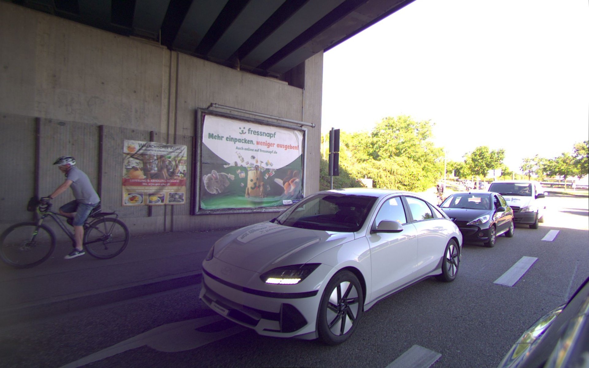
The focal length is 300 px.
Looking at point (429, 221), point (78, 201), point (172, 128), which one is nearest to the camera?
point (429, 221)

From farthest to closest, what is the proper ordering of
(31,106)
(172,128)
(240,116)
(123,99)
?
(240,116)
(172,128)
(123,99)
(31,106)

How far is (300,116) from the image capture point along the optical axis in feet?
34.2

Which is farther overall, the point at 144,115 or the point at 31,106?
the point at 144,115

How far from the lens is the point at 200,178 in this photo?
805 cm

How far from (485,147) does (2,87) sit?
2273 inches

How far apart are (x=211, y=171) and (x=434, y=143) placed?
57.3m

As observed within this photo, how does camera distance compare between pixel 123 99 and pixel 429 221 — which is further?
pixel 123 99

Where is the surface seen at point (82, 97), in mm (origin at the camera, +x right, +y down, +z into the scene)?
(-4461, -1723, 6531)

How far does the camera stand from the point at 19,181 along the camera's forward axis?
5.91 meters

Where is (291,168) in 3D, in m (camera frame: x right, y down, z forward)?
(0.04, -0.39, 10.07)

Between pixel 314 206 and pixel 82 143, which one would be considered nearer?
pixel 314 206

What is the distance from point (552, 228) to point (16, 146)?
1607cm

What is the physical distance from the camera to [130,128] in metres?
7.12

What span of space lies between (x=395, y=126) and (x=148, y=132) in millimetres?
56564

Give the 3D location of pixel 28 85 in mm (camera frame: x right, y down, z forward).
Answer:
(-5138, -1793, 5958)

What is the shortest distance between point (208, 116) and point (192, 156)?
1120mm

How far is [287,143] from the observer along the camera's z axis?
32.7 ft

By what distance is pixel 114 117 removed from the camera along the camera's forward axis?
6895 mm

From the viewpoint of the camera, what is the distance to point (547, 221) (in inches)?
545

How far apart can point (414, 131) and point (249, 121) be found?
52.3 m

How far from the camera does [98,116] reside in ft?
22.0

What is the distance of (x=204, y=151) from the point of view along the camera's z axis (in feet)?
26.8
